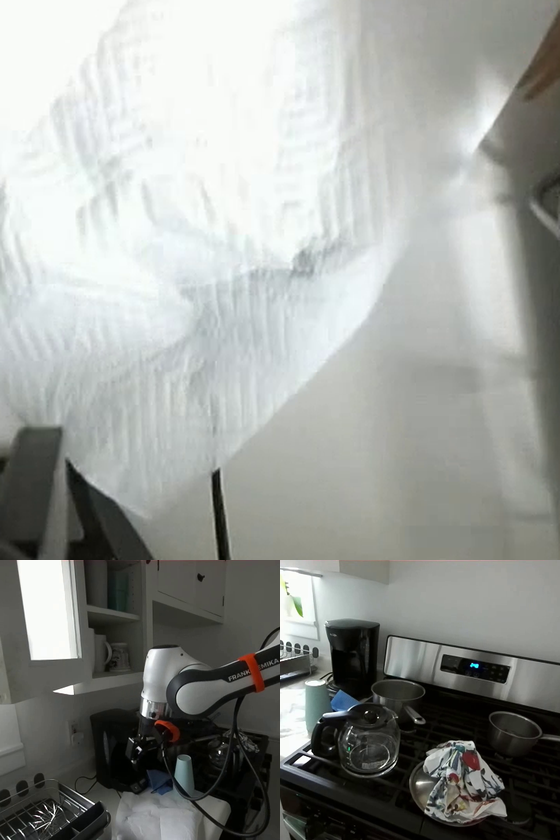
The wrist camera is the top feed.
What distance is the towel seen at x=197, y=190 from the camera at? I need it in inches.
16.1
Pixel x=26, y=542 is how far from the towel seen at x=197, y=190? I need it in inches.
11.6
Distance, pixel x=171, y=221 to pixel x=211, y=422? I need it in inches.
4.0
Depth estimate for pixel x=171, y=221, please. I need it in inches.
16.3
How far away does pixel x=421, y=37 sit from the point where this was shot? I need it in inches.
15.4
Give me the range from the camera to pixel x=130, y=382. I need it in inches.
17.7
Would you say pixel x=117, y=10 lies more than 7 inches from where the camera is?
Yes.
